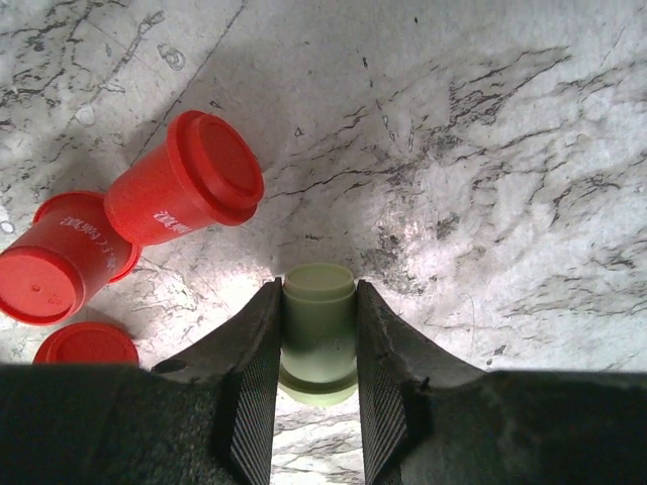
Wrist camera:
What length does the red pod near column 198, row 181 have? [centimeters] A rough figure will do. Approximately 5 cm.
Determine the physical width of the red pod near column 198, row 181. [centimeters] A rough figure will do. Approximately 3 cm.
